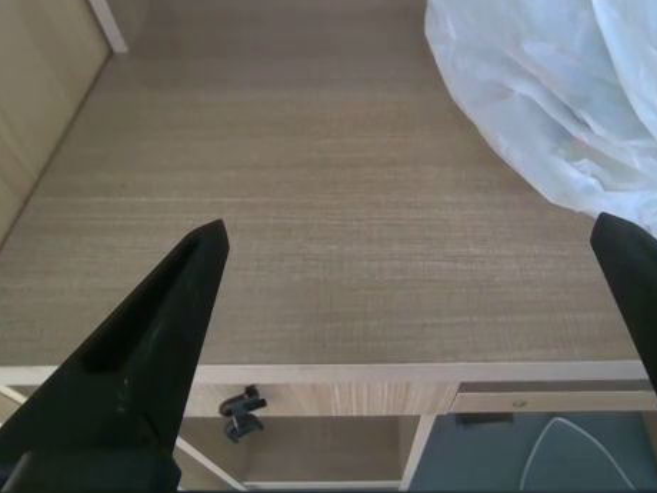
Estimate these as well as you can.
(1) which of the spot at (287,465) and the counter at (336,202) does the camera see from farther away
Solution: The spot at (287,465), by depth.
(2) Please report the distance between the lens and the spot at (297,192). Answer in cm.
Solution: I'd estimate 34.6 centimetres.
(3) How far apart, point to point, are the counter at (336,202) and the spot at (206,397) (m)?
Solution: ~0.162 metres
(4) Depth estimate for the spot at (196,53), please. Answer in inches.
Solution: 18.0 inches.
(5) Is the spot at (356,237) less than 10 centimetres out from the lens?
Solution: no
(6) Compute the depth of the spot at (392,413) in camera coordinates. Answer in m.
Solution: It's 0.383 metres away.
